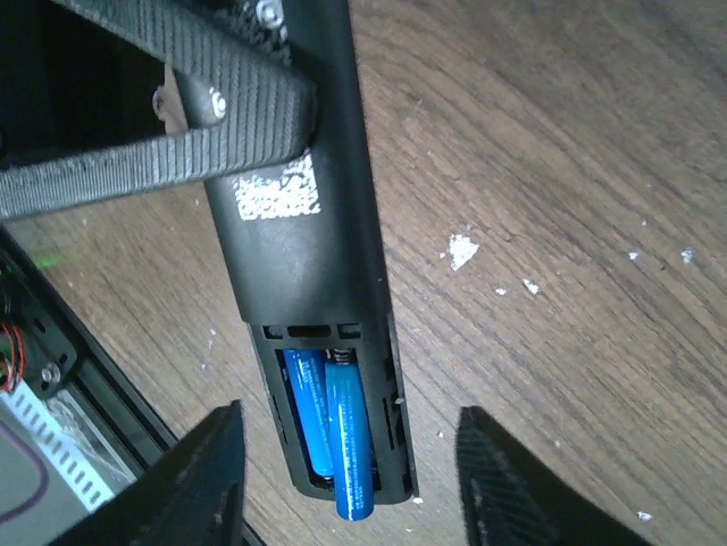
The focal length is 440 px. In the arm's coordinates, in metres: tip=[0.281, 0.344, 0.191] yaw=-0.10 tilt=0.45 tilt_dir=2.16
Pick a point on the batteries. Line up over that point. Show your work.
Batteries: at (349, 461)
Where the gripper would land: (389, 403)
Gap right in the picture ≈ -0.009 m
Gap up in the picture ≈ -0.016 m
Picture right, in the arm's axes = (cos(yaw), sin(yaw)) = (cos(-0.10), sin(-0.10)) = (0.995, -0.100)
Picture up, in the arm's axes = (-sin(yaw), cos(yaw)) = (0.100, 0.995)
Move = gap right × picture right + gap up × picture up = -0.009 × (0.995, -0.100) + (-0.016) × (0.100, 0.995) = (-0.011, -0.015) m
Target = tip + move = (0.281, 0.344) + (-0.011, -0.015) = (0.270, 0.329) m
Length of the move = √((-0.011)² + (-0.015)²) = 0.019 m
Lined up already (within 0.02 m)? 0.019 < 0.02, so yes
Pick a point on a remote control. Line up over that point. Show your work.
Remote control: at (301, 228)
Where the gripper would land: (389, 403)
Gap right in the picture ≈ -0.014 m
Gap up in the picture ≈ 0.044 m
Picture right, in the arm's axes = (cos(yaw), sin(yaw)) = (cos(-0.10), sin(-0.10)) = (0.995, -0.100)
Picture up, in the arm's axes = (-sin(yaw), cos(yaw)) = (0.100, 0.995)
Move = gap right × picture right + gap up × picture up = -0.014 × (0.995, -0.100) + 0.044 × (0.100, 0.995) = (-0.010, 0.045) m
Target = tip + move = (0.281, 0.344) + (-0.010, 0.045) = (0.271, 0.389) m
Length of the move = √((-0.010)² + 0.045²) = 0.046 m
Lined up already (within 0.02 m)? 0.046 ≥ 0.02, so no
